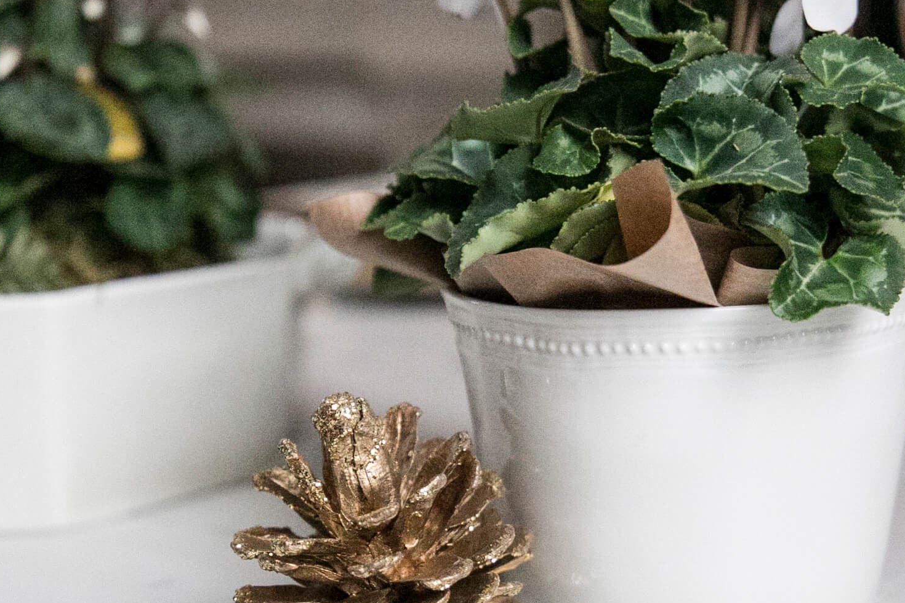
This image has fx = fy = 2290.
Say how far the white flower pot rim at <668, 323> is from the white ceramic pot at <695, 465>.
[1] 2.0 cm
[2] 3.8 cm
2
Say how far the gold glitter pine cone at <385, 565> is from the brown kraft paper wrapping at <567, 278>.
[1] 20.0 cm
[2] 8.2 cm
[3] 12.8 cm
2
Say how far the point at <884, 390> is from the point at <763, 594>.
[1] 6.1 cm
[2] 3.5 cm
1
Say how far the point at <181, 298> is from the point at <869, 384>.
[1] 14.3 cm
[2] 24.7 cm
2
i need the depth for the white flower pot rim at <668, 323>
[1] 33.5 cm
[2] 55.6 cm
2
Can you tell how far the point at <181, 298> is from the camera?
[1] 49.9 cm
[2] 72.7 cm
2
